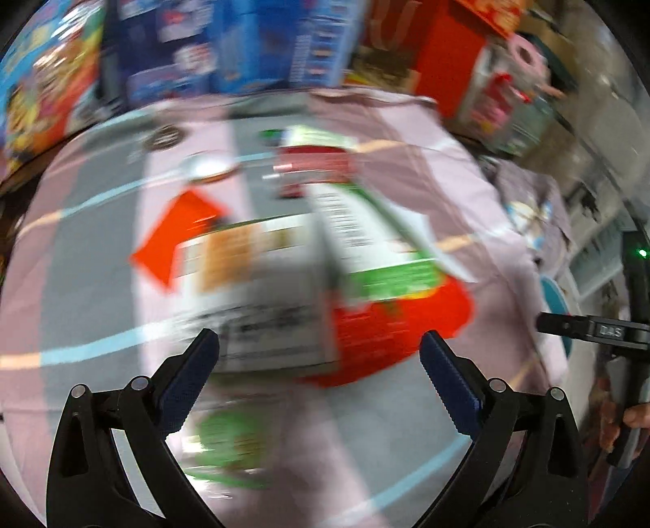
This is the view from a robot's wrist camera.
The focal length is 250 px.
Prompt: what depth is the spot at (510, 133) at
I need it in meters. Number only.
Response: 0.540

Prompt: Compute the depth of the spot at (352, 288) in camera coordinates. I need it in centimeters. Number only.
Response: 16.4

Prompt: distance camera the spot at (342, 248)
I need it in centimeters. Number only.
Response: 18.9

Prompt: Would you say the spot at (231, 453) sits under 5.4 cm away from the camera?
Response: No

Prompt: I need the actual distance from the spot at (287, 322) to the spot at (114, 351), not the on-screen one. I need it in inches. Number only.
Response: 7.0

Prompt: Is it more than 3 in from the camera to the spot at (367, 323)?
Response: Yes

